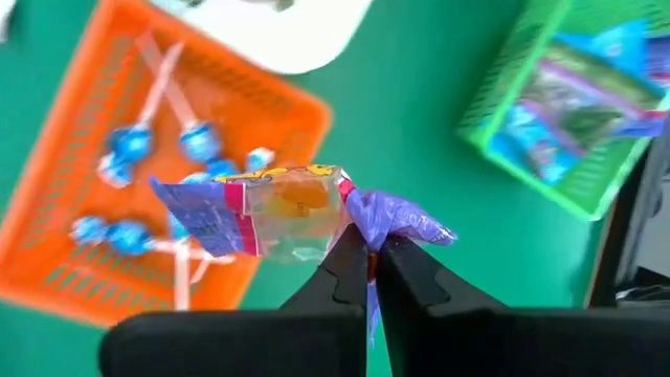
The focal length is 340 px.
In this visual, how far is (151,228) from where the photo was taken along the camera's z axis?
0.217 metres

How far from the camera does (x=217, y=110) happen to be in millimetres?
215

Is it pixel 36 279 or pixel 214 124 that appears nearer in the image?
pixel 36 279

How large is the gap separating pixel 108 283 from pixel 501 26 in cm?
31.6

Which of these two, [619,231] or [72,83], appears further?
[619,231]

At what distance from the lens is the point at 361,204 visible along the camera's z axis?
9.7cm

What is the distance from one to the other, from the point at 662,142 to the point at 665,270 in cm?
15.4

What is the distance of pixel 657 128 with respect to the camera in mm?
219

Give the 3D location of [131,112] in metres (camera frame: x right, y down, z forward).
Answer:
(-0.118, -0.044, 0.199)

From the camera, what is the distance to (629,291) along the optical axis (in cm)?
31.6

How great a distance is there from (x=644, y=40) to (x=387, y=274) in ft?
0.879

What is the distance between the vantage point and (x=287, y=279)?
0.838ft

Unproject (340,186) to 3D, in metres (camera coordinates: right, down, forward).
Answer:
(0.002, 0.000, 0.101)

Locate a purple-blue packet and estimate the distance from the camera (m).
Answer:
[262,214], 0.112 m

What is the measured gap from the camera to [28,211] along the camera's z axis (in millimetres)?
160

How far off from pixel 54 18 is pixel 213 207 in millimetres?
175

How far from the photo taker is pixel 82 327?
0.226 meters

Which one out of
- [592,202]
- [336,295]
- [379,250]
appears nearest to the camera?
[336,295]
